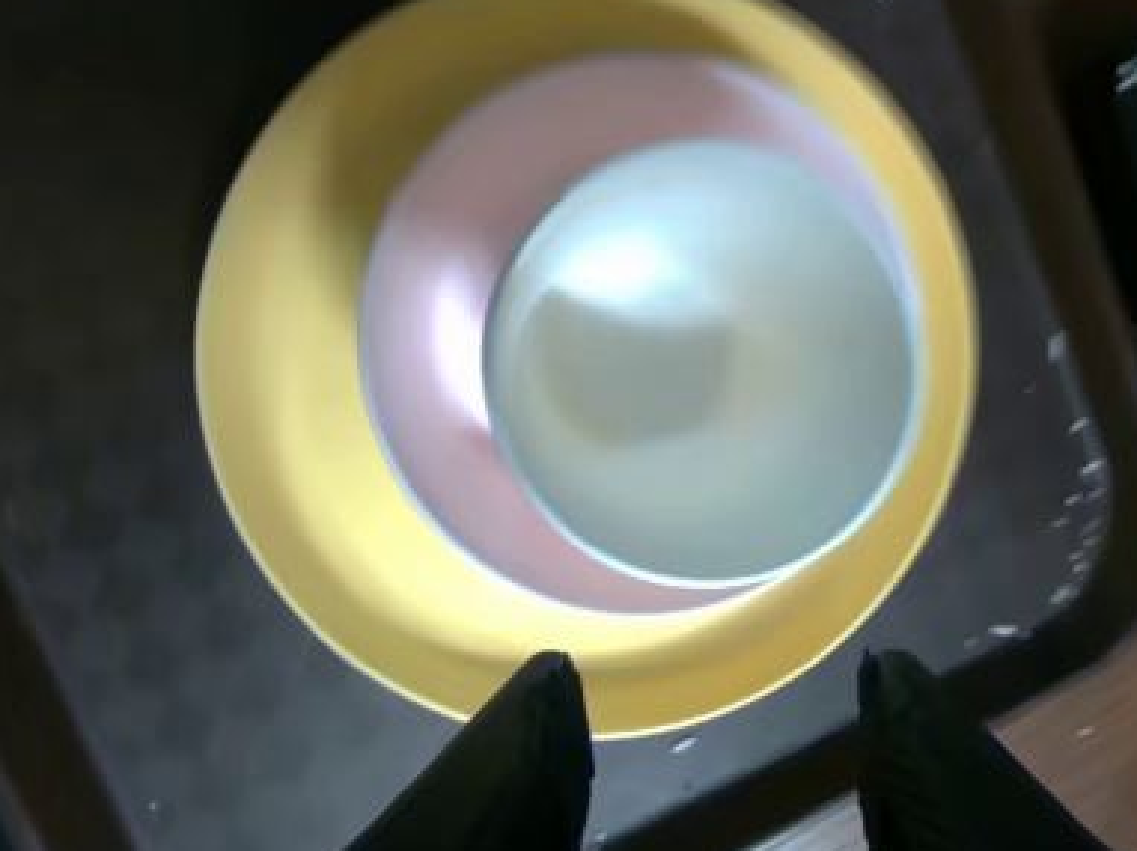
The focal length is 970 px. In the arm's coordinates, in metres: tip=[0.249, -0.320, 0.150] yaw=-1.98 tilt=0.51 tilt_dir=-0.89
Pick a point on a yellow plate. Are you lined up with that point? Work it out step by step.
Yellow plate: pixel (436, 626)
Where the gripper would land: (562, 501)
Offset right in the image: about -0.028 m
Offset up in the image: about -0.033 m
Image right, in the arm's axes = (cos(yaw), sin(yaw)) = (cos(-1.98), sin(-1.98)) = (-0.398, -0.917)
Image up, in the arm's axes = (-sin(yaw), cos(yaw)) = (0.917, -0.398)
Move = offset right * image right + offset up * image up = -0.028 * (-0.398, -0.917) + (-0.033) * (0.917, -0.398) = (-0.019, 0.039) m
New position = tip + move = (0.249, -0.320) + (-0.019, 0.039) = (0.230, -0.281) m
Distance to move = sqrt((-0.019)^2 + 0.039^2) = 0.043 m
Lined up (within 0.02 m)? 0.043 >= 0.02, so no
